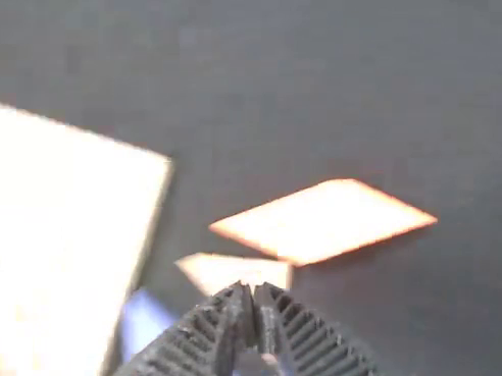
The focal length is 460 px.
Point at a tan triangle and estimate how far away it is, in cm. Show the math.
Pixel: (227, 269)
Edges: (185, 274), (292, 274)
Size in pixels = 292 - 185 = 107 px
Real size ≈ 4.0 cm
Distance from the camera = focal length × real size / size in pixels = 460 × 4.0 / 107 = 17.2 cm
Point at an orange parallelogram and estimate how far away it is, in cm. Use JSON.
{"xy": [324, 219], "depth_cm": 17.4}
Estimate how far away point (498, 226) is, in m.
0.18
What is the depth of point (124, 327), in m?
0.17
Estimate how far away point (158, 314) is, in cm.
17.0
